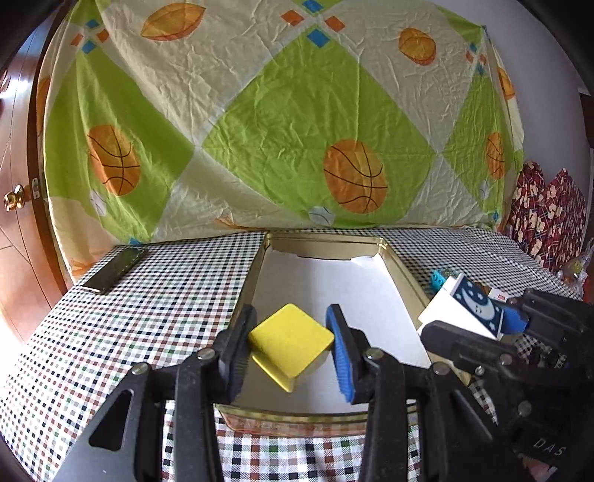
measured depth of pixel 225,109 = 13 in.
depth to pixel 303,73 = 13 in.
proximity winner pixel 185,327 vs pixel 388,104 = Pixel 185,327.
greater camera distance (pixel 351,407, pixel 252,235) = Pixel 252,235.
